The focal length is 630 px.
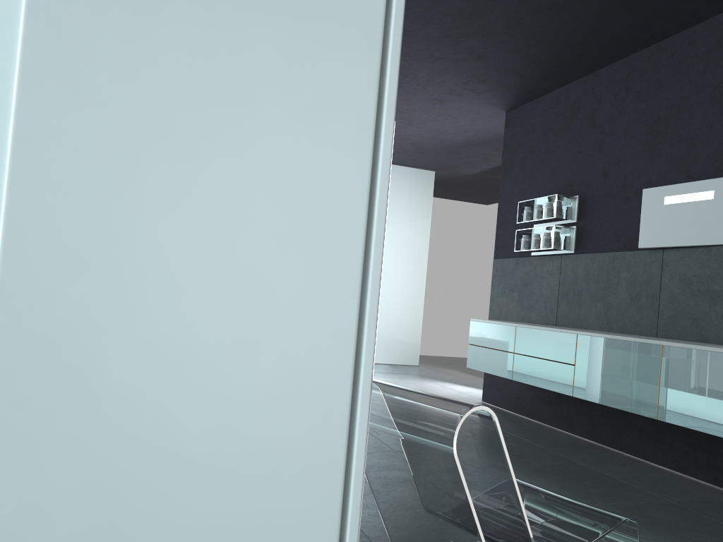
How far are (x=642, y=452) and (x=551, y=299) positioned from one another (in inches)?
77.0

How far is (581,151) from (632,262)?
151 centimetres

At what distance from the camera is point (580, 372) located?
17.2 ft

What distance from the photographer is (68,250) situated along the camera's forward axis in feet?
2.04

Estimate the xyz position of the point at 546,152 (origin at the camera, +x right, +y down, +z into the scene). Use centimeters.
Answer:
(215, -154, 726)

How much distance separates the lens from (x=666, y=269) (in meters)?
5.41

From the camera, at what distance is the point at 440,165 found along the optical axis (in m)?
11.6

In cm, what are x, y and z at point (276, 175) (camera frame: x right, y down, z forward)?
(-9, -12, 69)

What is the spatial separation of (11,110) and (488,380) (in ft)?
25.6

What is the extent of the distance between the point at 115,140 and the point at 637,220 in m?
5.90

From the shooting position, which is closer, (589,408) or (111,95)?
(111,95)

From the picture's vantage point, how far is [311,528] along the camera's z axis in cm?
71

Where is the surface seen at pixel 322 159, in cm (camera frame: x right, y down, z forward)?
(-4, -14, 71)

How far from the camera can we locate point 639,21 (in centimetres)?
539

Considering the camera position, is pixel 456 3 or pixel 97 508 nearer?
pixel 97 508

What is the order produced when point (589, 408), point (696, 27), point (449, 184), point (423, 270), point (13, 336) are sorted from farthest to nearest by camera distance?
1. point (449, 184)
2. point (423, 270)
3. point (589, 408)
4. point (696, 27)
5. point (13, 336)

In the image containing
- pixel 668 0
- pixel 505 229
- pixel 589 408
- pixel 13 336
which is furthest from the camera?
pixel 505 229

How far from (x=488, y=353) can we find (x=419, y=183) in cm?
598

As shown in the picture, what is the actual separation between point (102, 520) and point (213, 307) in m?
0.24

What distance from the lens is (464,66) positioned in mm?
6746

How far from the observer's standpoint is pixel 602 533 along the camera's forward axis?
263 centimetres

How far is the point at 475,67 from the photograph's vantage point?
6739 mm

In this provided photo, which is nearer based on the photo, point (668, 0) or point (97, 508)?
point (97, 508)
